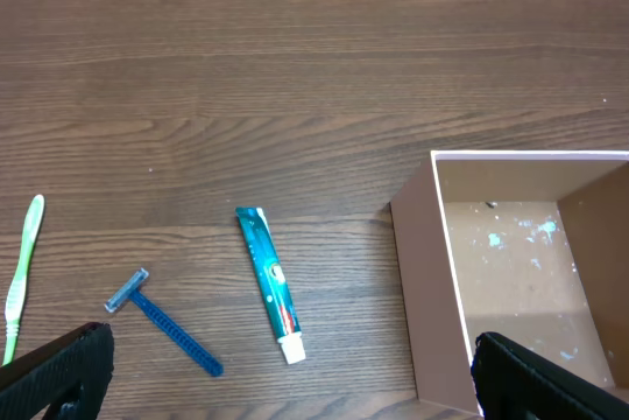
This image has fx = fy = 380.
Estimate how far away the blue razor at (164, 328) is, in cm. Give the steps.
True span ~ 10.5 cm
Edges: (123, 287), (209, 374)
Apparent span = sqrt((209 - 123)**2 + (374 - 287)**2) = 122 px
Distance from the camera = focal length * true span / apparent span = 380 * 10.5 / 122 = 32.7 cm
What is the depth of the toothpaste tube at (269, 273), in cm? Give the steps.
True span ~ 14.3 cm
Edges: (248, 208), (297, 361)
Apparent span = sqrt((297 - 248)**2 + (361 - 208)**2) = 161 px
Distance from the camera = focal length * true span / apparent span = 380 * 14.3 / 161 = 33.8 cm
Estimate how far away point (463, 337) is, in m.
0.249
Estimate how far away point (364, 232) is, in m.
0.375
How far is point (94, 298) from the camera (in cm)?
33.4
